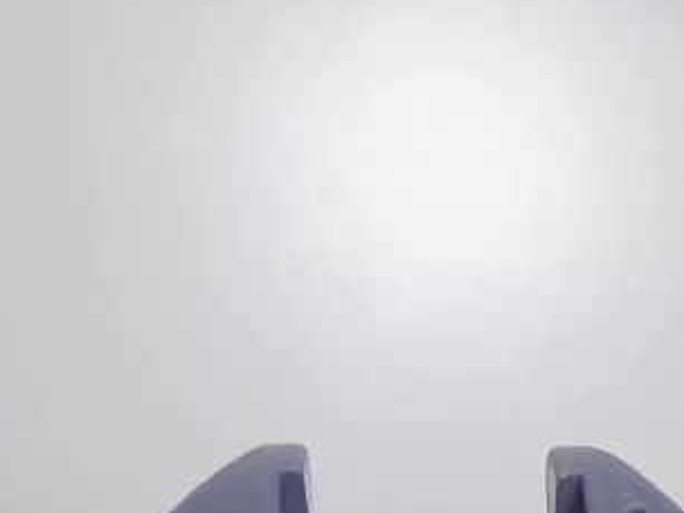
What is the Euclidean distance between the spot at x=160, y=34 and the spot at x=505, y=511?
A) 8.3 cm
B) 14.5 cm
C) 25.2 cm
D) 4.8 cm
B)
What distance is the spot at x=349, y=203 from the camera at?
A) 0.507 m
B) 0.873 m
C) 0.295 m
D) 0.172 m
C)
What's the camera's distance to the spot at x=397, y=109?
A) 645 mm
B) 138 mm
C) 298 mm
C)
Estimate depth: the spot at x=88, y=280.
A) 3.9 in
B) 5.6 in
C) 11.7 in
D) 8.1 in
C)
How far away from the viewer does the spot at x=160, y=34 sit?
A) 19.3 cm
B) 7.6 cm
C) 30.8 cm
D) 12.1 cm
C)
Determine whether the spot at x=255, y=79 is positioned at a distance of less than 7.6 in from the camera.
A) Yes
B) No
B)
